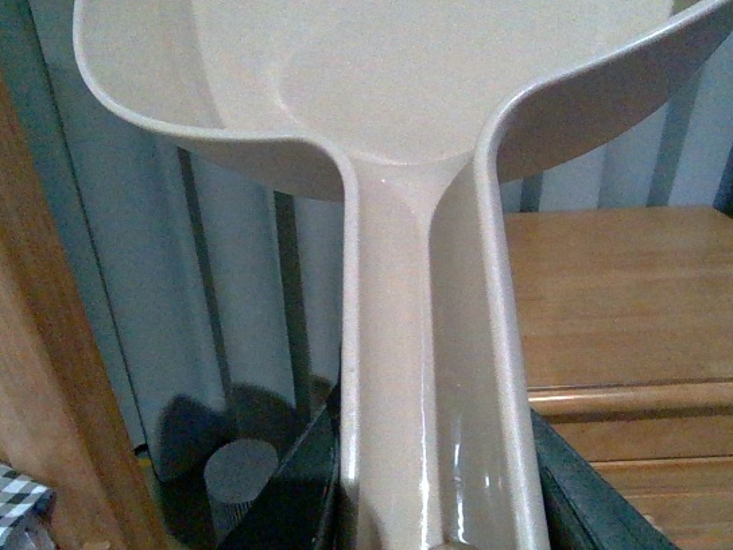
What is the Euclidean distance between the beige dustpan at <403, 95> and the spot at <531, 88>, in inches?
It comes to 4.1 in.
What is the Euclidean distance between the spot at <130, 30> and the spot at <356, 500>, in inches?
It comes to 7.0 in.
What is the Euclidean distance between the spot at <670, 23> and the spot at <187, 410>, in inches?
It comes to 39.1 in.
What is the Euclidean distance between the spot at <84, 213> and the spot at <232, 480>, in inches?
It comes to 18.2 in.
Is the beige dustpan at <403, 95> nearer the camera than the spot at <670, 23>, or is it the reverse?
The closer one is the spot at <670, 23>.
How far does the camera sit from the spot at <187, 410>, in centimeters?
I'd estimate 96.2 cm.
